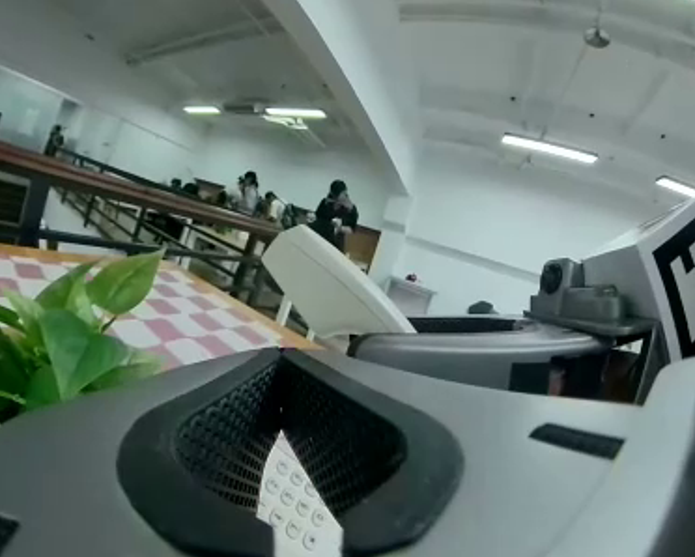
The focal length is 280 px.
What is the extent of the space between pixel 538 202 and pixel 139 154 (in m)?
7.73

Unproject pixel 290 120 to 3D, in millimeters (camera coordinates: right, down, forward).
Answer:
(-898, -2687, 4261)

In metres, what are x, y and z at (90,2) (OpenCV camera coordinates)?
(-3.773, -4.100, 1.811)

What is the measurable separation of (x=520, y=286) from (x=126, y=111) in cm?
808.3

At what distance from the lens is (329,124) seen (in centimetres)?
465.9

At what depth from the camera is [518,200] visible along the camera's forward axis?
168.07 inches

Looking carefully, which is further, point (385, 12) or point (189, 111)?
point (189, 111)

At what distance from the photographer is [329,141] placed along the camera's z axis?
16.653 ft

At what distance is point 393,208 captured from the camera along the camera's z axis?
4.79m

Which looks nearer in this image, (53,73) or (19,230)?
(19,230)

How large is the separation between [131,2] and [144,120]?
113.15 inches

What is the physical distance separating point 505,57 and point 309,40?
244.5cm

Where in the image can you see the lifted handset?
(305, 520)

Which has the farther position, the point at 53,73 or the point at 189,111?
the point at 189,111

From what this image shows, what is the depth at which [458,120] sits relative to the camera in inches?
146.41

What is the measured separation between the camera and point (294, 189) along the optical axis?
17.318 feet

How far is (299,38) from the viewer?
4.172 feet

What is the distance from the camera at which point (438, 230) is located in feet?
15.35
